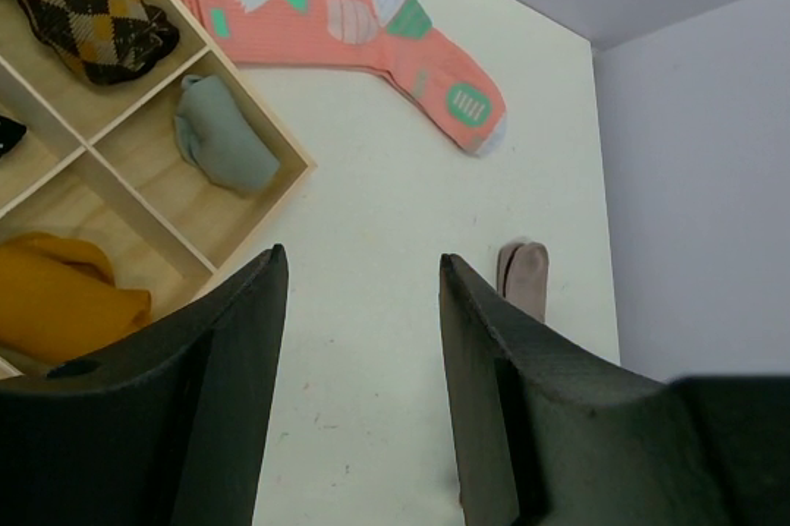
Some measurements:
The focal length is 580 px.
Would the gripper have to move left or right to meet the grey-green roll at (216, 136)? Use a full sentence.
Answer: To reach the grey-green roll at (216, 136), the hand has to go left.
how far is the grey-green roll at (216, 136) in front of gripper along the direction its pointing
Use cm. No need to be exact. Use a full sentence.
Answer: The remaining forward travel before the fingers are even with the grey-green roll at (216, 136) is 20 cm.
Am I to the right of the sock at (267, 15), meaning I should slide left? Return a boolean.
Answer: True
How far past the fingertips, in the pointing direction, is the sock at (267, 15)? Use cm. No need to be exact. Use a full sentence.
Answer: The axial distance from the jaws to the sock at (267, 15) is 32 cm.
